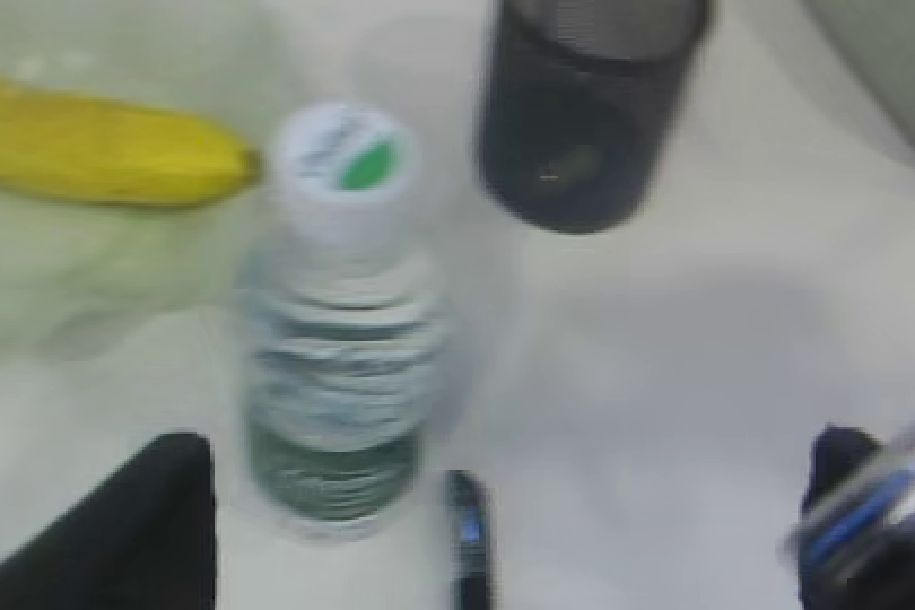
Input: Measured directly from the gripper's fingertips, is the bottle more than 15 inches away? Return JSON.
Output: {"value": false}
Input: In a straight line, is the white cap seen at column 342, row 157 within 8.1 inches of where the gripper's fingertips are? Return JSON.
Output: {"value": true}
